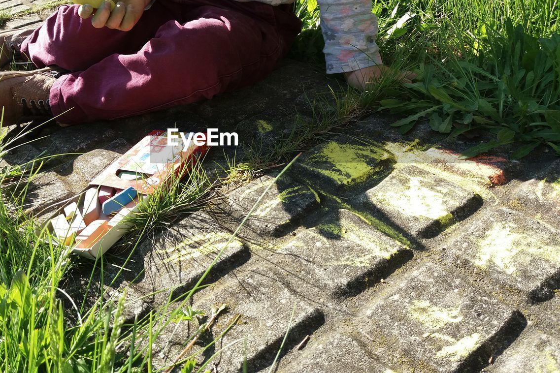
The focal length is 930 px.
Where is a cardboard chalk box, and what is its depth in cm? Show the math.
Pixel: (119, 193)
Edge pixels: (57, 244), (188, 136)
Span in pixels = sqrt((188 - 57)**2 + (244 - 136)**2) = 170 px
True span ~ 17.3 cm
Distance = focal length * true span / span in pixels = 930 * 17.3 / 170 = 94.6 cm
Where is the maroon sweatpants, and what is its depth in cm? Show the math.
Pixel: (161, 53)
Edge pixels: (36, 65), (299, 27)
Span in pixels = sqrt((299 - 36)**2 + (65 - 27)**2) = 266 px
True span ~ 31.5 cm
Distance = focal length * true span / span in pixels = 930 * 31.5 / 266 = 110.1 cm
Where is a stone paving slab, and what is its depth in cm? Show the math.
Pixel: (338, 258)
Edge pixels: (270, 265), (409, 249)
Span in pixels = sqrt((409 - 270)**2 + (265 - 249)**2) = 140 px
True span ~ 12.8 cm
Distance = focal length * true span / span in pixels = 930 * 12.8 / 140 = 85.0 cm
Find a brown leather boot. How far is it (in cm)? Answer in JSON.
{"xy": [12, 98], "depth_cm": 109.3}
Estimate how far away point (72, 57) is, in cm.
115.4
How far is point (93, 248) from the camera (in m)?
0.862
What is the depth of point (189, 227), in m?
0.911
